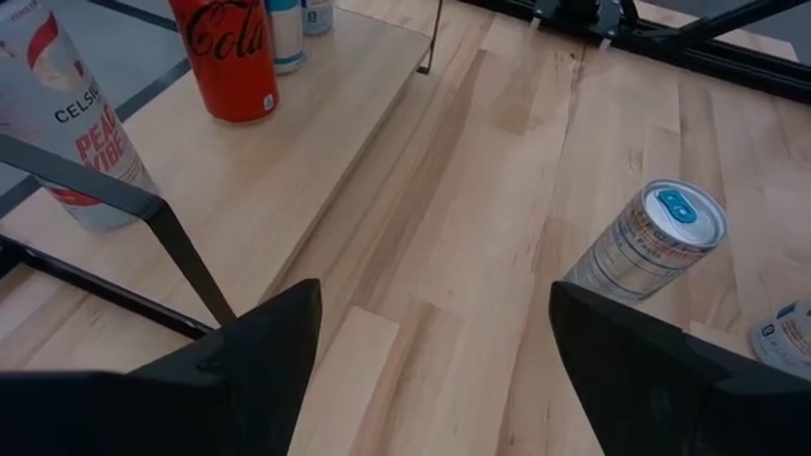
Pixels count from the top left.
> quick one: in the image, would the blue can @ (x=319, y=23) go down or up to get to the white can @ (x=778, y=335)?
Down
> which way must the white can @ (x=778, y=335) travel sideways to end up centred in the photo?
Left
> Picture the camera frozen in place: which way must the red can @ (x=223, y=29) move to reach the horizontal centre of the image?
Right
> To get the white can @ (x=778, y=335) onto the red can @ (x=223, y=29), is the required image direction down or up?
Up
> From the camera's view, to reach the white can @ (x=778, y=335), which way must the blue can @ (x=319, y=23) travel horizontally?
Right
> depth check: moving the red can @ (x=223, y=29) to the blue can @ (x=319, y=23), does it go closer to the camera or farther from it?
Farther
